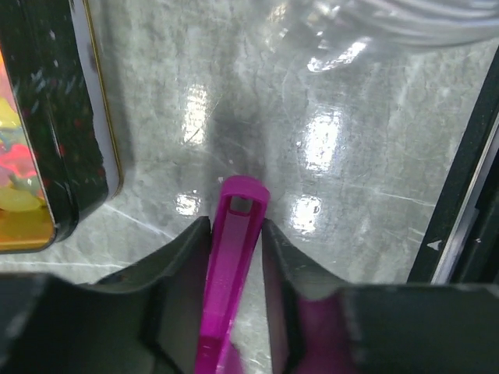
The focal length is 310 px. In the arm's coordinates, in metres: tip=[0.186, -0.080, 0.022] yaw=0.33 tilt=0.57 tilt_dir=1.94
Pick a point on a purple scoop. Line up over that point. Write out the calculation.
Purple scoop: pixel (224, 299)
Where the gripper would land: (236, 225)
Offset right in the image: about -0.006 m
Offset up in the image: about -0.043 m
Image right, in the arm's axes = (cos(yaw), sin(yaw)) = (cos(0.33), sin(0.33)) = (0.946, 0.324)
Image up, in the arm's axes = (-sin(yaw), cos(yaw)) = (-0.324, 0.946)
Move = offset right * image right + offset up * image up = -0.006 * (0.946, 0.324) + (-0.043) * (-0.324, 0.946) = (0.008, -0.043) m
Goal = tip + move = (0.186, -0.080) + (0.008, -0.043) = (0.194, -0.123) m
Length of the move = sqrt(0.008^2 + (-0.043)^2) = 0.044 m
Lined up before moving (within 0.02 m)? 0.044 >= 0.02, so no
